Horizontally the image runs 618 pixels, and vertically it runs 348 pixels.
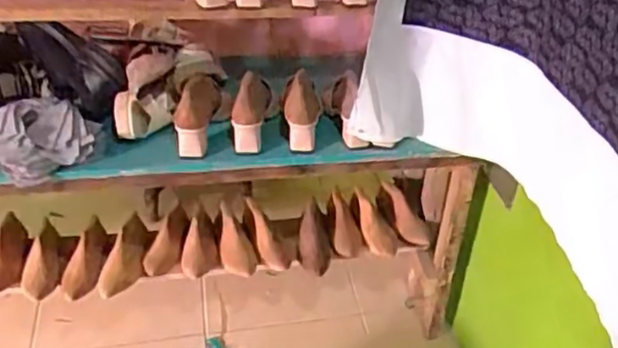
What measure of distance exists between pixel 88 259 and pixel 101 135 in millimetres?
435

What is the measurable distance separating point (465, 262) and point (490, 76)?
48.5 cm

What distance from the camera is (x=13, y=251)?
5.280 ft

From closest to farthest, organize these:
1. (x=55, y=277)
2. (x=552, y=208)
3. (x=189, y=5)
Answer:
(x=189, y=5) → (x=552, y=208) → (x=55, y=277)

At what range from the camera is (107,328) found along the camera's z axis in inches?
68.80

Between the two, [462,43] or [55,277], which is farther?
[55,277]

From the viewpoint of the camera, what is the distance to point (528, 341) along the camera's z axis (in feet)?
4.77

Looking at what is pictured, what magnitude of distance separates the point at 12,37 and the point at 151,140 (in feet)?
1.25

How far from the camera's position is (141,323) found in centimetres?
176.4

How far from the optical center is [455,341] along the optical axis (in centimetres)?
168.8

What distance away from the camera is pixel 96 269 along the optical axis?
1550 millimetres

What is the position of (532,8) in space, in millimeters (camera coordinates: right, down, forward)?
(420, -311, 1206)

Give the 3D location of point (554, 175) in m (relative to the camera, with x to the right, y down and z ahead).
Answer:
(0.559, 0.004, 1.445)

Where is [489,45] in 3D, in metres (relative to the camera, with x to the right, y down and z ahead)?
(0.353, -0.249, 1.255)

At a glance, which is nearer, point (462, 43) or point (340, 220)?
point (462, 43)

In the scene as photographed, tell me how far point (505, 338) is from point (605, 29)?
80.6cm

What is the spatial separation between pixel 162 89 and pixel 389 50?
1.477 ft

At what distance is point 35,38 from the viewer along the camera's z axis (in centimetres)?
135.4

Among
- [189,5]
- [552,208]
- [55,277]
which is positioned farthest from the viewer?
[55,277]

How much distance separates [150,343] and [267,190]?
0.67m

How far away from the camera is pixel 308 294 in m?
1.88

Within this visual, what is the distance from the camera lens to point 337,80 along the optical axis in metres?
1.45
